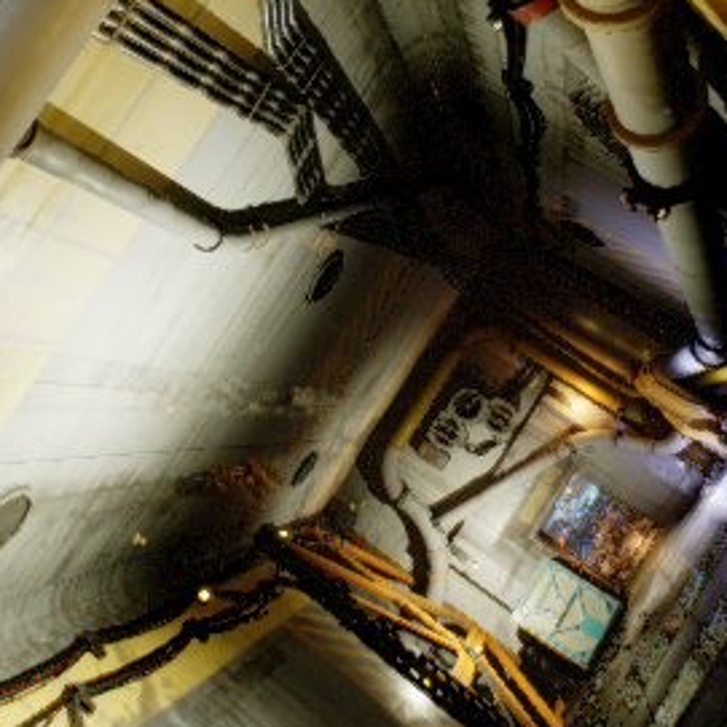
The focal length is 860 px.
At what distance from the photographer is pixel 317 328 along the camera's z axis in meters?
13.3

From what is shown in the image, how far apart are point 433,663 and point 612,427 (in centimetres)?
720

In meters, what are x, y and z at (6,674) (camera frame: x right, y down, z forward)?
(-3.54, 3.00, 9.23)

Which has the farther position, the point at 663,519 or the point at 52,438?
the point at 663,519

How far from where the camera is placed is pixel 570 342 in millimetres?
21071

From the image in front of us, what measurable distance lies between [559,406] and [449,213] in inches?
281

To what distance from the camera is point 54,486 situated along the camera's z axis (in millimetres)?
8933

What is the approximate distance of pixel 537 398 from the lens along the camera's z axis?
71.8 feet

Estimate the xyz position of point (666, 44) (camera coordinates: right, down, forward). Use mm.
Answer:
(1627, -1718, 4352)

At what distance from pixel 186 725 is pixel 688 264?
24.4ft

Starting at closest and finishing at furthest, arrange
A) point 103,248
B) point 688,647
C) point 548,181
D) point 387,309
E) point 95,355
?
1. point 103,248
2. point 95,355
3. point 548,181
4. point 688,647
5. point 387,309

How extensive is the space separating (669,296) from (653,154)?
10840 millimetres

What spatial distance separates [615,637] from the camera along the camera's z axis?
1994cm

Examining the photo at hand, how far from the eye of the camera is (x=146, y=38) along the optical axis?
5.59m

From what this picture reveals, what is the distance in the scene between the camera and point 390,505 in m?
22.6

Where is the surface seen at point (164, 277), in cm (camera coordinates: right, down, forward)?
(-189, -87, 821)

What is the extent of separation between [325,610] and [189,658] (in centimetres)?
488

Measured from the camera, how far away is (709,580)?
15.1 metres

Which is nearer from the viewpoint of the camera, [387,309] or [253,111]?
[253,111]

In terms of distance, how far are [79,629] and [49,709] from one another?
187cm

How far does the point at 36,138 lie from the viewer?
509cm

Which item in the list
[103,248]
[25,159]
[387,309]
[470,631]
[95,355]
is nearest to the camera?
[25,159]

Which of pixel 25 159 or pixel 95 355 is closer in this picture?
pixel 25 159
